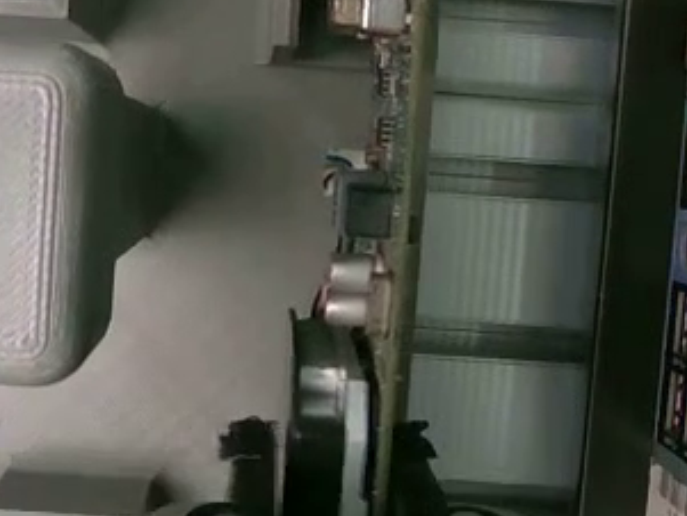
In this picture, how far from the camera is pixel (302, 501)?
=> 14.0 centimeters
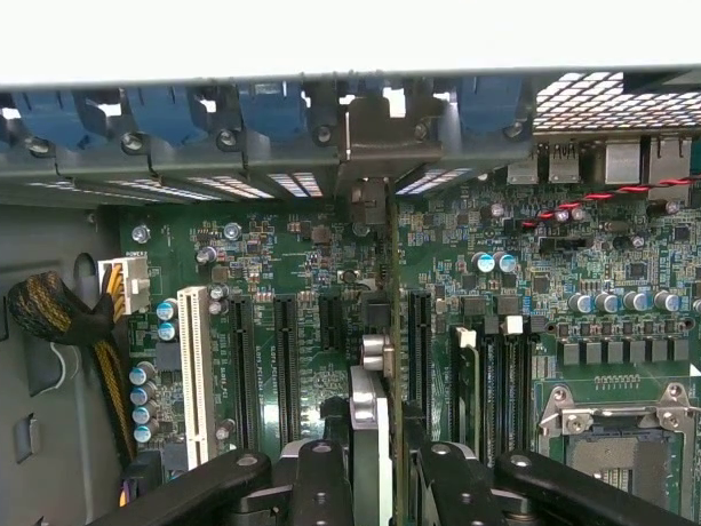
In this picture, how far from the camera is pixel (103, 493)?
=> 19.8 centimeters
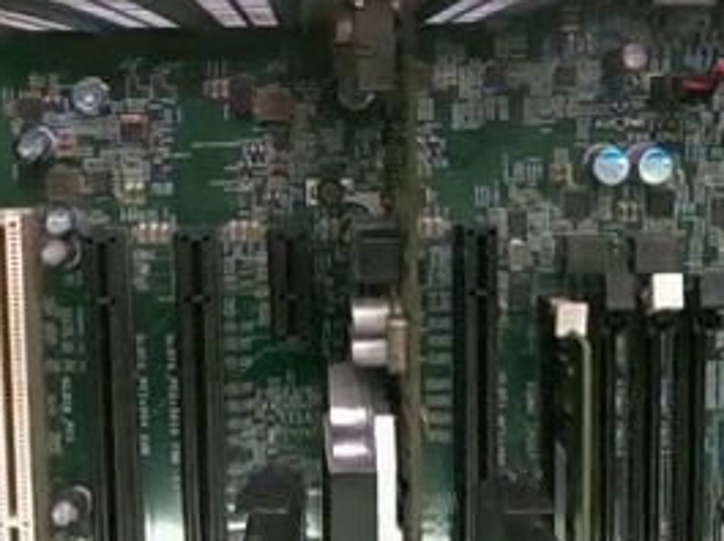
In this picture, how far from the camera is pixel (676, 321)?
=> 24.0 centimeters
